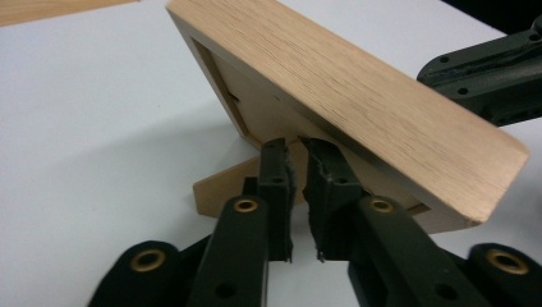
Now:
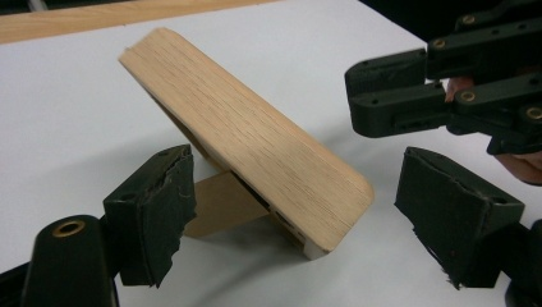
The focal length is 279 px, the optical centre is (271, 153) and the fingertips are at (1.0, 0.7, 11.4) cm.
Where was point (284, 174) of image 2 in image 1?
[403, 129]
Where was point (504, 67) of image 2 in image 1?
out of view
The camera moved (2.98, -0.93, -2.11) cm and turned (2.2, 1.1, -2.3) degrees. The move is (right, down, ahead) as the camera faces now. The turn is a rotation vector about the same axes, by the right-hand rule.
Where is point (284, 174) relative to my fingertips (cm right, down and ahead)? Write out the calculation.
Match in image 1: (403, 129)
Lens distortion: small
Without the rotation = (403, 129) rotated by (-2.2, -1.1, 2.3) degrees = (397, 145)
Parallax in x = 397 - 284 = 113 px
Pixels from centre = 397 - 271 = 126 px
Depth = (focal length · move right - pixels from centre · move ahead) / parallax = (279 · 2.98 - 126 · (-2.11)) / 113 = (831.42 - (-265.86)) / 113 = 1097.28 / 113 = 9.7 cm
Right of the camera = (x - centre x) · depth / focal length = (284 - 271) · 9.7 / 279 = 0.5 cm
Down from the camera = (y - centre y) · depth / focal length = (174 - 153) · 9.7 / 279 = 0.7 cm
Offset = (right, down, depth) - fingertips = (0.5, 0.7, 9.7) - (1.0, 0.7, 11.4) = (-0.5, 0.0, -1.7) cm
Between the fingers? yes
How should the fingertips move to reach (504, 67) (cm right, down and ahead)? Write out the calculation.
Match in image 1: out of view, so can't triangulate
Depth ≈ 13.5 cm
Right of the camera = (x - centre x) · depth / focal length = (504 - 271) · 13.5 / 279 = 11.3 cm
Down from the camera = (y - centre y) · depth / focal length = (67 - 153) · 13.5 / 279 = -4.2 cm
Offset = (right, down, depth) - fingertips = (11.3, -4.2, 13.5) - (1.0, 0.7, 11.4) = (10.3, -4.9, 2.1) cm
Between the fingers? no
